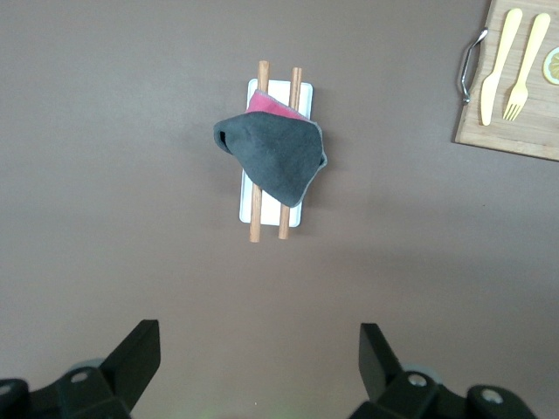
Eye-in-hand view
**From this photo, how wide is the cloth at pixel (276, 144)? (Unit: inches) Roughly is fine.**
About 6 inches.

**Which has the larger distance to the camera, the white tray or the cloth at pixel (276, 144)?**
The white tray.

